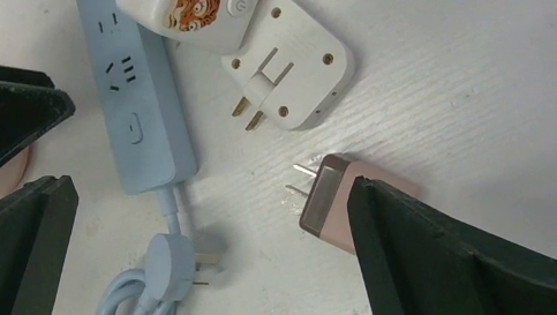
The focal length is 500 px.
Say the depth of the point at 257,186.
about 29.7 cm

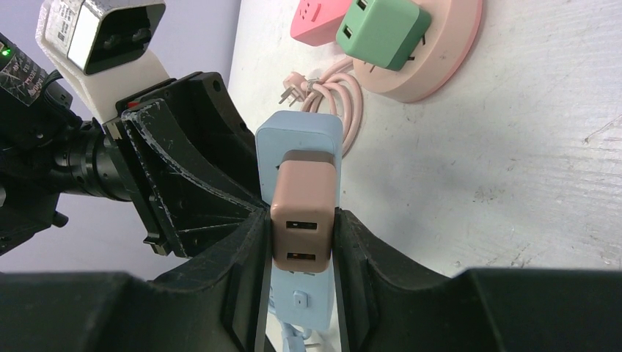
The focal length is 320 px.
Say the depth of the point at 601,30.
about 14.9 cm

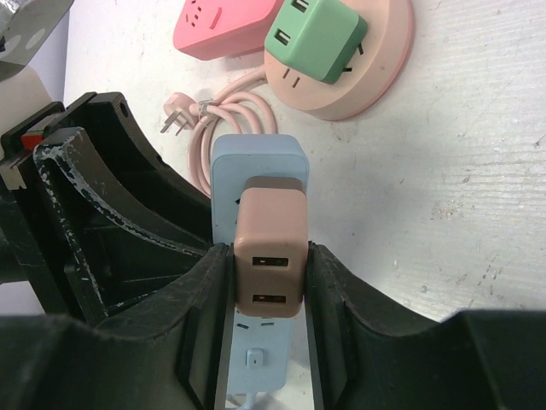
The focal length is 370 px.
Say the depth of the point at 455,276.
about 20.2 cm

